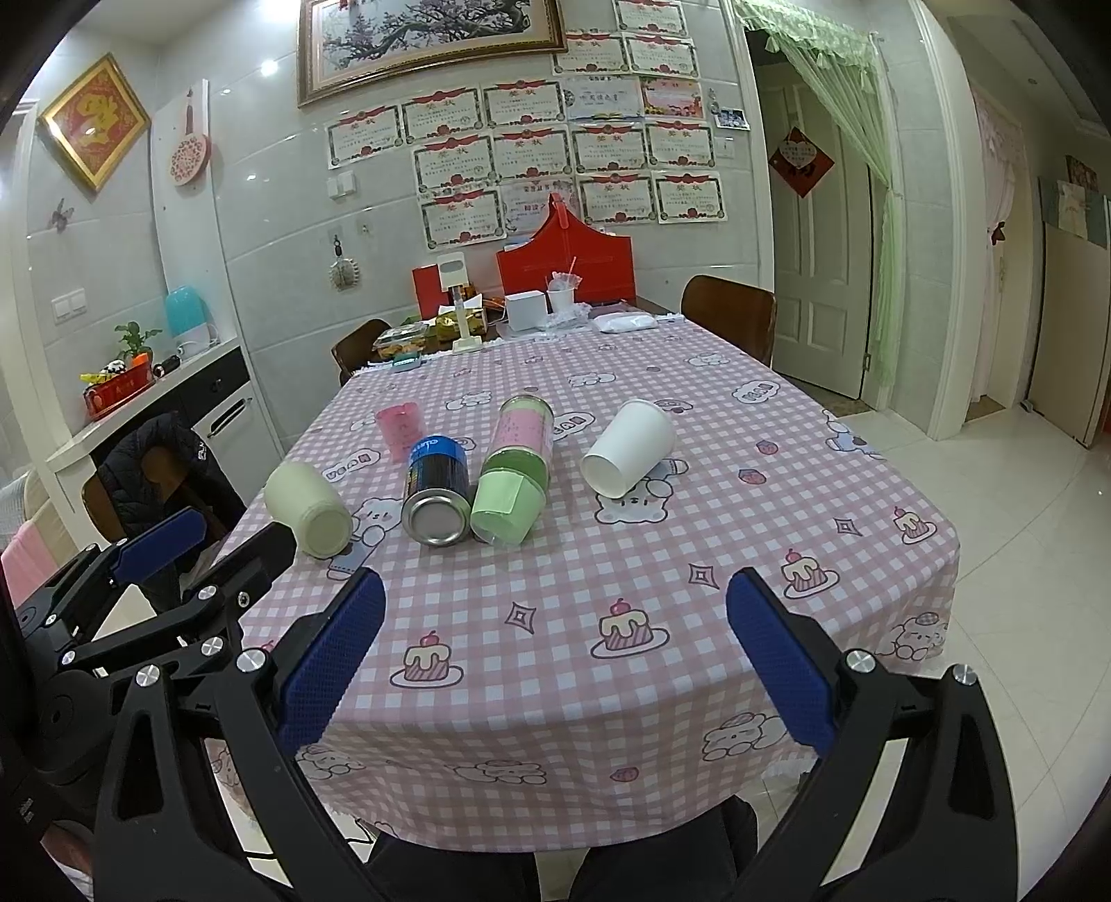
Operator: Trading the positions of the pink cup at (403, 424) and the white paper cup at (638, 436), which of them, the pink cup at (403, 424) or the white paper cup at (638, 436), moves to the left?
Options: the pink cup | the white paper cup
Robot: the white paper cup
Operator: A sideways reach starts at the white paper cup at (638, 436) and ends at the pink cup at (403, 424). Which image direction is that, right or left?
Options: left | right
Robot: left
